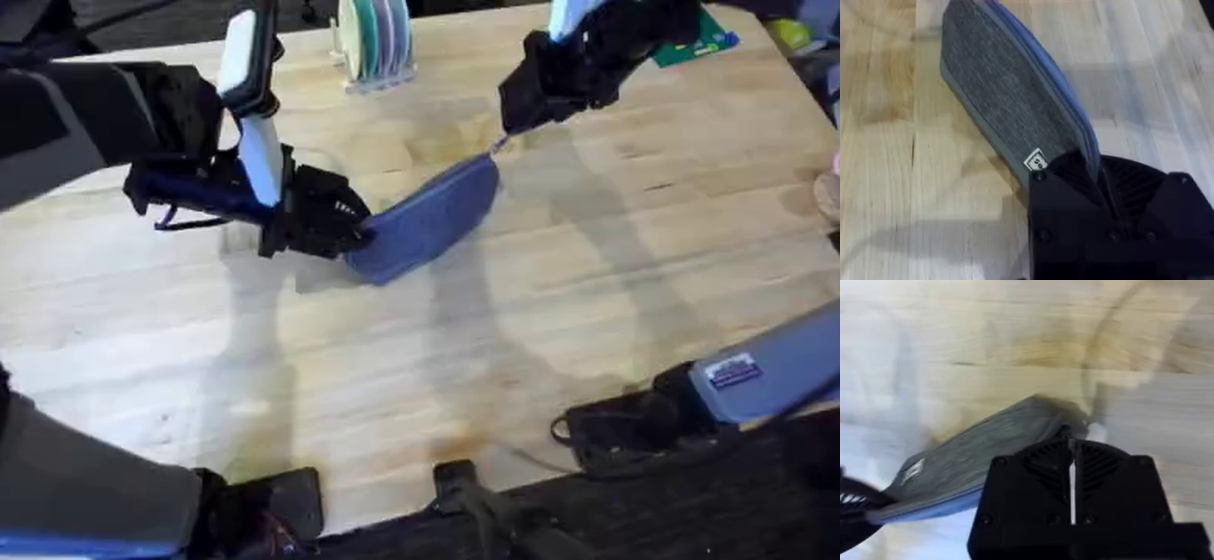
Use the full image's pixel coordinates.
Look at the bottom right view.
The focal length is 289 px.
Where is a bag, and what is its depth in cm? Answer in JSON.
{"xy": [972, 461], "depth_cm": 27.8}
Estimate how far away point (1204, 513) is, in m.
0.296
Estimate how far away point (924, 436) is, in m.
0.368
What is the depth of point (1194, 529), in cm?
10.0
